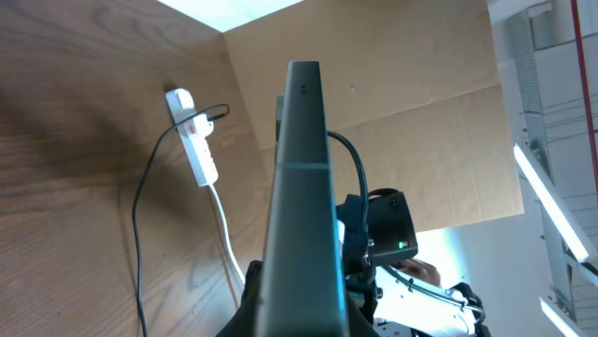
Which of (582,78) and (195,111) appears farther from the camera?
(582,78)

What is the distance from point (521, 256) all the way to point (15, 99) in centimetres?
447.6

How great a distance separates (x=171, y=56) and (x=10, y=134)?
0.40 m

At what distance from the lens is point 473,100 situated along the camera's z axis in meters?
0.87

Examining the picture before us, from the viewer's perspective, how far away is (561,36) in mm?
2735

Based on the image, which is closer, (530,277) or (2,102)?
(2,102)

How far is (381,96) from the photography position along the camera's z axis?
0.92 metres

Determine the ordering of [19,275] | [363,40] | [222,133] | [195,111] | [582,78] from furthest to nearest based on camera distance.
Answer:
[582,78]
[363,40]
[222,133]
[195,111]
[19,275]

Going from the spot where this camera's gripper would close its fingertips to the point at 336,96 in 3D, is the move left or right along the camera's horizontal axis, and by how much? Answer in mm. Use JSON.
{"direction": "right", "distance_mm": 111}

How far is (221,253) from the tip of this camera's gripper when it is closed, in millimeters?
616

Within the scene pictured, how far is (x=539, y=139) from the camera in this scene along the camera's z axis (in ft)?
10.05

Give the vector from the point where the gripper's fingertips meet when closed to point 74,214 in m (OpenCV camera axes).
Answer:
(-0.276, 0.023, 0.271)

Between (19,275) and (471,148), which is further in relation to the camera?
(471,148)

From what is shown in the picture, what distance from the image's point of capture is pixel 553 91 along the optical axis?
2.85 m

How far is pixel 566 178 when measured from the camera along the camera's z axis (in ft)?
9.85

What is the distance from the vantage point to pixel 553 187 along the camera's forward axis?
9.562 feet

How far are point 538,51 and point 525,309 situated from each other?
2.99 m

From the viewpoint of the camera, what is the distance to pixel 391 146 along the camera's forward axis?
37.05 inches

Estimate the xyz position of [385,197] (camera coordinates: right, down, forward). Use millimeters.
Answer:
(81, 28, 293)

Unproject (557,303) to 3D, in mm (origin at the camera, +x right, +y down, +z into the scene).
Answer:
(3058, 1614, 3594)

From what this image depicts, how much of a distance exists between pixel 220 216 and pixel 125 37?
0.40 metres

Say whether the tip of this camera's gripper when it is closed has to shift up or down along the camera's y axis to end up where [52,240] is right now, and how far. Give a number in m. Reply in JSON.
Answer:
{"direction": "down", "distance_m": 0.046}

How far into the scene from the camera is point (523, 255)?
139.10 inches

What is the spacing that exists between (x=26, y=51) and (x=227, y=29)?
68.9cm

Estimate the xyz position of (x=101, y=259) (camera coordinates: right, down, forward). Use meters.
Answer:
(-0.257, 0.117, 0.386)

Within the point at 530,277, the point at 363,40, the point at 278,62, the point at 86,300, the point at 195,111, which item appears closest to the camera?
the point at 86,300

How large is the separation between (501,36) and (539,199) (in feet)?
5.80
